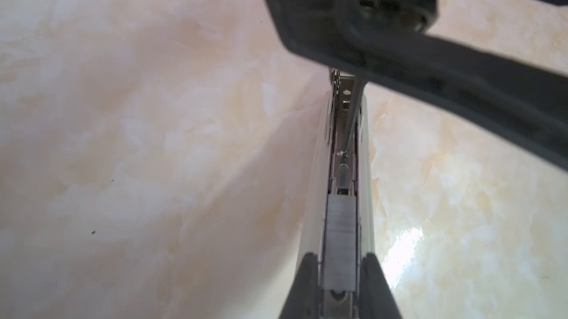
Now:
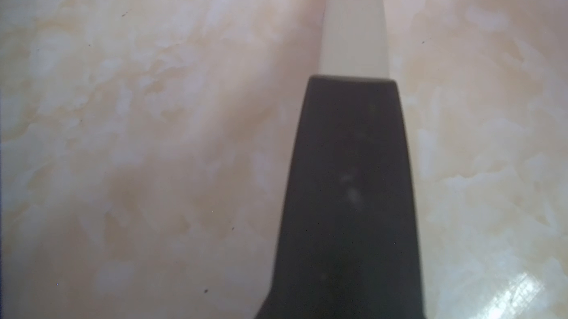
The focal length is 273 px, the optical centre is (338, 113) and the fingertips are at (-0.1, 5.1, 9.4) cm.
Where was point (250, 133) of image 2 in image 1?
[118, 105]
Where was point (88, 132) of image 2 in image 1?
out of view
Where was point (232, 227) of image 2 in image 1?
[111, 180]
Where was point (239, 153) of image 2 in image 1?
[110, 122]
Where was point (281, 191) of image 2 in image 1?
[153, 145]
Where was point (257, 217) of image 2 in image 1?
[134, 167]
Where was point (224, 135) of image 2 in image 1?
[92, 109]
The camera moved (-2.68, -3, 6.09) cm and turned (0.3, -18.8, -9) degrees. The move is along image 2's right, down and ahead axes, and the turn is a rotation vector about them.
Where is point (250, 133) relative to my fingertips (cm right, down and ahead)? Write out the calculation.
Match in image 1: (118, 105)
Lens distortion: small
Corrected for the turn = (118, 105) rotated by (-0.3, 18.8, 9) degrees = (241, 85)
Shift in y = 85 - 133 = -48 px
Pixels from centre = 85 - 113 = -28 px
Depth = (focal length * move down - pixels from centre * move ahead) / shift = (273 * (-3) - (-28) * 6.09) / (-48) = (-819 - (-170.52)) / (-48) = -648.48 / (-48) = 13.5 cm
Right of the camera = (x - centre x) * depth / focal length = (250 - 338) * 13.5 / 273 = -4.4 cm
Down from the camera = (y - centre y) * depth / focal length = (133 - 113) * 13.5 / 273 = 1.0 cm
From the fingertips = (right, down, depth) - fingertips = (-4.4, 1.0, 13.5) - (-0.1, 5.1, 9.4) = (-4.3, -4.1, 4.1) cm
Between the fingers? no
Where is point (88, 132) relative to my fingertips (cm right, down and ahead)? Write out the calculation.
Match in image 1: out of view, so can't triangulate
Depth ~ 14.0 cm
Right of the camera = (x - centre x) * depth / focal length = (88 - 338) * 14.0 / 273 = -12.8 cm
Down from the camera = (y - centre y) * depth / focal length = (132 - 113) * 14.0 / 273 = 1.0 cm
From the fingertips = (right, down, depth) - fingertips = (-12.8, 1.0, 14.0) - (-0.1, 5.1, 9.4) = (-12.7, -4.1, 4.6) cm
Between the fingers? no
